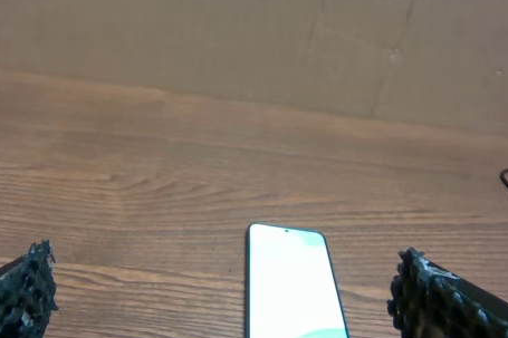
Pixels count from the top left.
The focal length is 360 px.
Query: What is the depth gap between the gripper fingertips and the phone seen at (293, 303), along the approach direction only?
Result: 12.7 centimeters
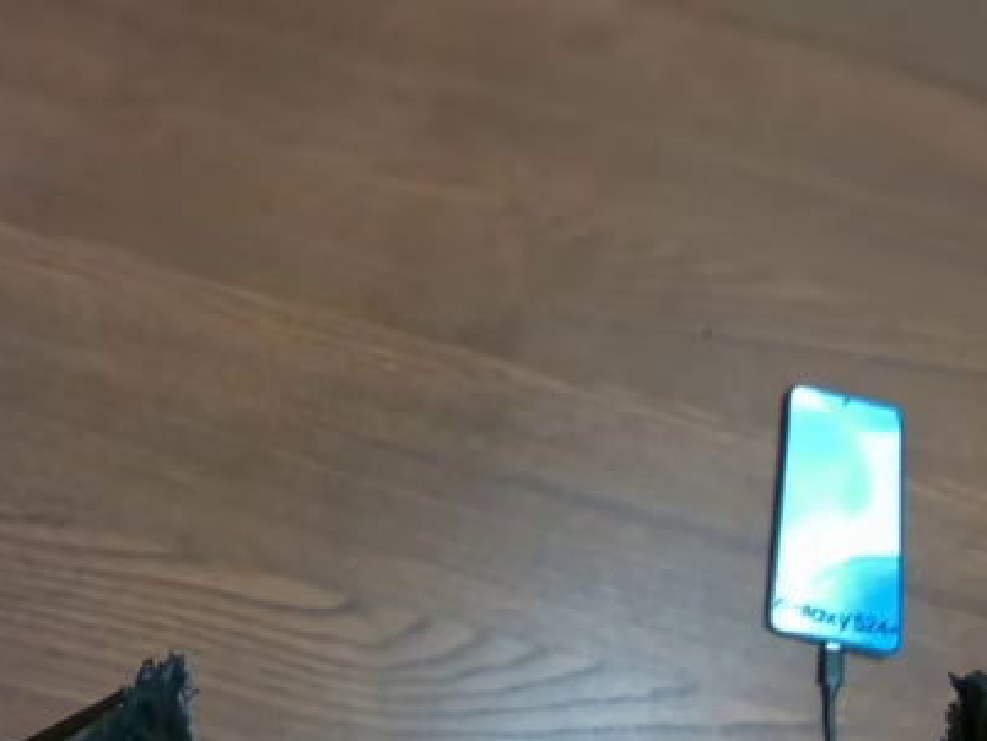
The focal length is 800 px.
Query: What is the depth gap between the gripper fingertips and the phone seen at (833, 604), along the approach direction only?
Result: 28.8 centimeters
